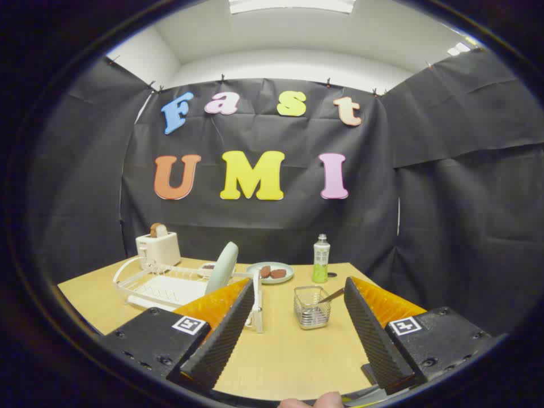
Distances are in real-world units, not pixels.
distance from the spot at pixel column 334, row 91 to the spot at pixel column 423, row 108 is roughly 611 millimeters
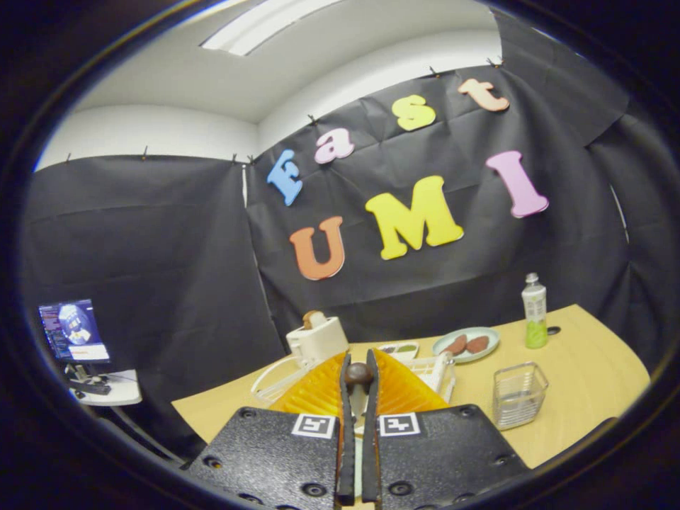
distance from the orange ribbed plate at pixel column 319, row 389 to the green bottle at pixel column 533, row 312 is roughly 538 millimeters
